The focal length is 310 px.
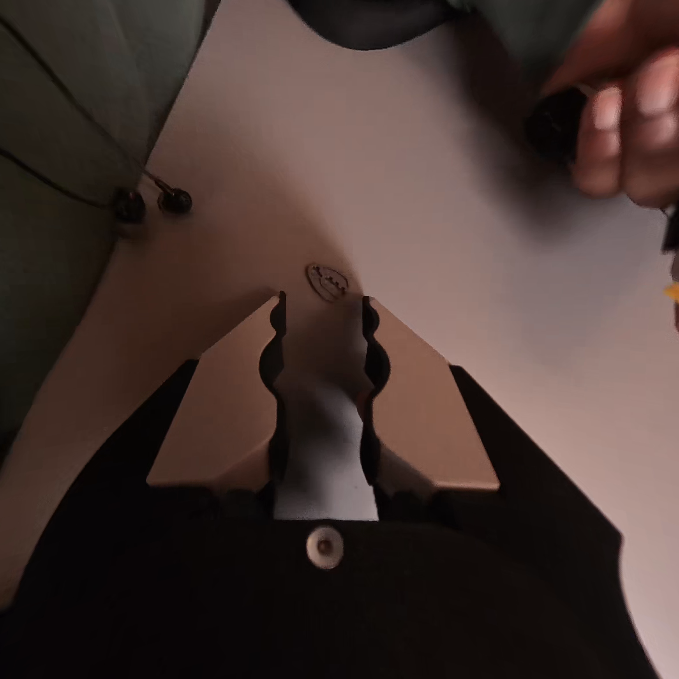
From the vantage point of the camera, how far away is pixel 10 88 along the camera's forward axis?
88mm

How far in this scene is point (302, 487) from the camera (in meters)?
0.152

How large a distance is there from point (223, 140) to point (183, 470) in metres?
0.168

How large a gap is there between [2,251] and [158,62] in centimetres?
11.2

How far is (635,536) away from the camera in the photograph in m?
0.157

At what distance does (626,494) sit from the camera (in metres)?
0.158

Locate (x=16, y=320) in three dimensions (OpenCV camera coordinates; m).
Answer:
(-0.124, -0.008, 0.115)

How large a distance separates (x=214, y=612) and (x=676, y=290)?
0.151m

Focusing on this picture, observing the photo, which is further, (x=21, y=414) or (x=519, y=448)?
(x=21, y=414)

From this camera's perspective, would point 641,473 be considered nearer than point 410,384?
No

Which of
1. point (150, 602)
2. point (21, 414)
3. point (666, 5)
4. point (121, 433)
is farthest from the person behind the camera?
point (21, 414)

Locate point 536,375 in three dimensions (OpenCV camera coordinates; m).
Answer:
(0.097, 0.017, 0.160)

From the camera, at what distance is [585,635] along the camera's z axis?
0.148ft

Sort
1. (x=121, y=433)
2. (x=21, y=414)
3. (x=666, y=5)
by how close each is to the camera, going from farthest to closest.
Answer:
(x=21, y=414) > (x=666, y=5) > (x=121, y=433)

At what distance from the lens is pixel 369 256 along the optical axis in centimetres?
16.0

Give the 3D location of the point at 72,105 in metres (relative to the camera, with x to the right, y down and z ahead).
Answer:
(-0.097, -0.086, 0.107)

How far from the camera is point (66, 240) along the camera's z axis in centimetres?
12.3

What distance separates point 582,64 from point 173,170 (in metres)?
0.185

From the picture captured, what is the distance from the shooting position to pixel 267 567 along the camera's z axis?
0.158ft

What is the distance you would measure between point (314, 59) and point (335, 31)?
0.016 metres

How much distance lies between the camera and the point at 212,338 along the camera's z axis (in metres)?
0.154

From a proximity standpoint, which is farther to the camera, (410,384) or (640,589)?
(640,589)

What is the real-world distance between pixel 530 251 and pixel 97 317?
22.2cm
